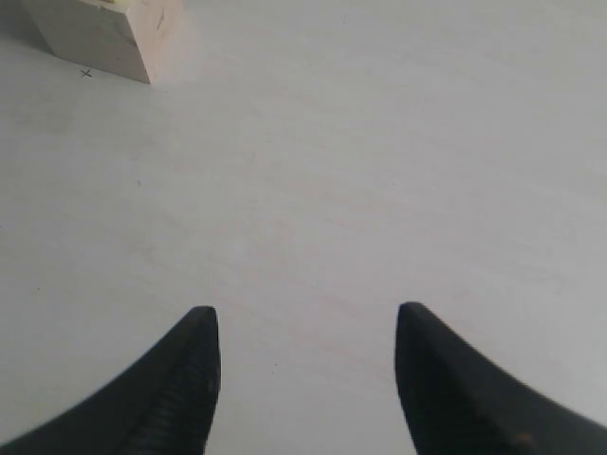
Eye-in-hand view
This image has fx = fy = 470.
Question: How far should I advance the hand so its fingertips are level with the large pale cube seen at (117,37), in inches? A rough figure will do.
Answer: Estimated 10 in.

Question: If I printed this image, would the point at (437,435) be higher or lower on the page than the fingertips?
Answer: The point at (437,435) is lower in the image.

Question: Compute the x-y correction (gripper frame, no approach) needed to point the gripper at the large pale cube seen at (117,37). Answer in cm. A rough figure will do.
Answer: Move the gripper 13 cm left and 7 cm up.

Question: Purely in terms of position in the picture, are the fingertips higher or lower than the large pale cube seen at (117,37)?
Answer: In the picture, the fingertips appear lower than the large pale cube seen at (117,37).

